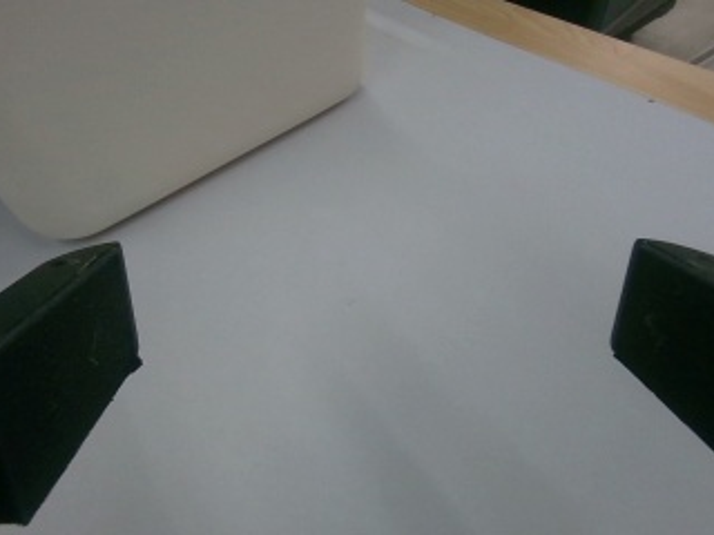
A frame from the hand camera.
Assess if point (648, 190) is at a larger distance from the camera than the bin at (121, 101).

yes

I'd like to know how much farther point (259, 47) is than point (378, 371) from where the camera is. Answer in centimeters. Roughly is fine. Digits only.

5

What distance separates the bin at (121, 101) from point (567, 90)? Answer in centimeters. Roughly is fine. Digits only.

28

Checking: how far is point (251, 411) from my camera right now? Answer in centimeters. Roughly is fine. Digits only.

20

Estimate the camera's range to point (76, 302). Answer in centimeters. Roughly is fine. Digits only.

7

